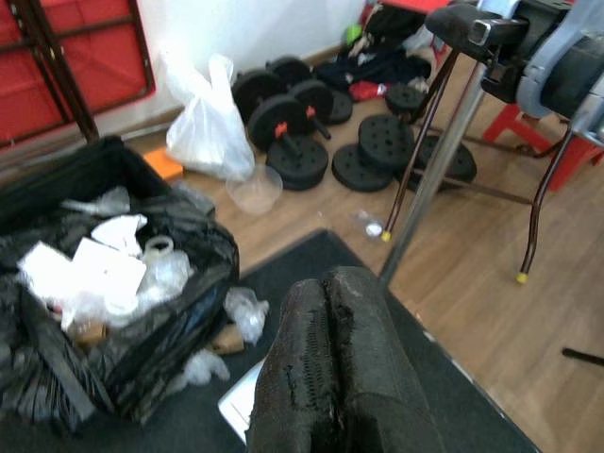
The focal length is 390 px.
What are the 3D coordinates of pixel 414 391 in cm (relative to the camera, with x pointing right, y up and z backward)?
(1.8, -2.7, -6.3)

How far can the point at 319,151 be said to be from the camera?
3.891 ft

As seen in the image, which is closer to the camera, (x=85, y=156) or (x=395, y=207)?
(x=85, y=156)

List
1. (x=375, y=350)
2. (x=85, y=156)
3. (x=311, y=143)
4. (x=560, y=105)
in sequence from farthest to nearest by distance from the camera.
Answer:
(x=311, y=143)
(x=85, y=156)
(x=560, y=105)
(x=375, y=350)

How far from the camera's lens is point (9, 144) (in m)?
0.899

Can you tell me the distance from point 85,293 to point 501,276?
3.429ft

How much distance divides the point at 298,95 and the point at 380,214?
0.439 meters

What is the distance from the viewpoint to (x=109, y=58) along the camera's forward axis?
3.082ft

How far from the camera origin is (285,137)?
1.160 metres

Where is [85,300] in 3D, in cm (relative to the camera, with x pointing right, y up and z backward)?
(-42.9, -14.2, -73.5)

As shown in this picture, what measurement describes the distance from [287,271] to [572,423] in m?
0.756

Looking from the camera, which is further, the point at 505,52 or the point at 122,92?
the point at 122,92

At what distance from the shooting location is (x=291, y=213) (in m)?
1.118

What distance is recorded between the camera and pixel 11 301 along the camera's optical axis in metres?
0.704

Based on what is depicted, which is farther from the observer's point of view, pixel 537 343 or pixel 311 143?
pixel 311 143

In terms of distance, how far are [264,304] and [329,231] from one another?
30.8cm

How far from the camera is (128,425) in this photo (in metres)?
0.742

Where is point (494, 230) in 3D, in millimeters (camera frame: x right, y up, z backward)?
(574, -12, -1180)

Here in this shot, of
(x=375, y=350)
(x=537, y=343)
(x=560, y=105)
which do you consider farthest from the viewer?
(x=537, y=343)

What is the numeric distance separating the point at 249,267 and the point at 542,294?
0.818m

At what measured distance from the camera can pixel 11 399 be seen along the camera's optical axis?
1.893 feet

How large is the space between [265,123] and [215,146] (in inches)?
6.44

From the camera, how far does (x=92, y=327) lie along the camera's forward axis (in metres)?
0.716
